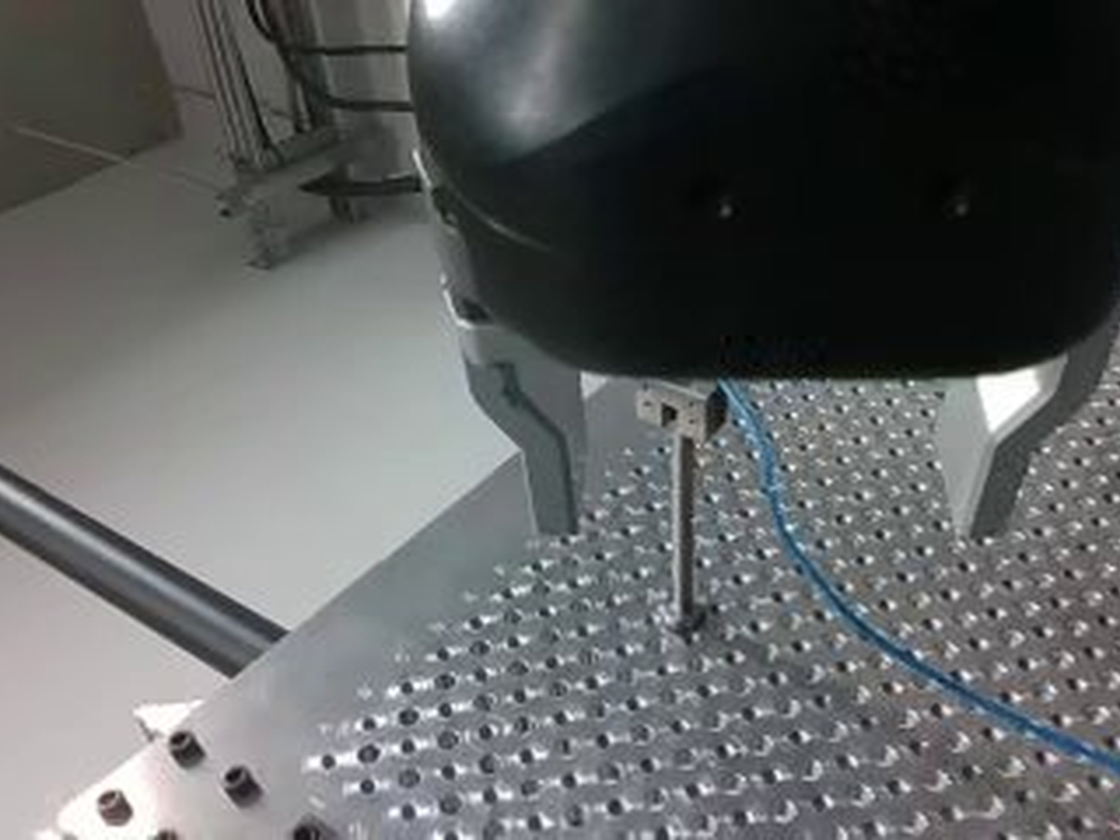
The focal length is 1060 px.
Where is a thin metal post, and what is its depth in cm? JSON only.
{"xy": [215, 628], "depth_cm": 48.4}
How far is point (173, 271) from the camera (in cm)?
212.3
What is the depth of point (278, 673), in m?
0.42
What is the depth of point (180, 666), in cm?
134.7
